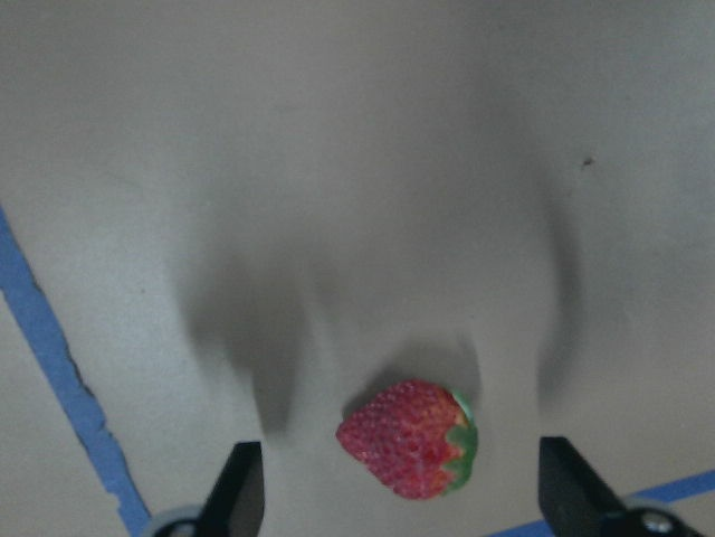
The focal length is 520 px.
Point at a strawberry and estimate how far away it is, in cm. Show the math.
Position in the image: (413, 435)
Edge pixels: (377, 396), (463, 482)
Apparent size = √((463 − 377)² + (482 − 396)²) = 122 px
True size ≈ 3.2 cm
Depth = focal length × true size / apparent size = 520 × 3.2 / 122 = 13.6 cm
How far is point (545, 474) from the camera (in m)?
0.14
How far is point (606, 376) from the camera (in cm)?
16.7
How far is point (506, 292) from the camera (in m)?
0.15
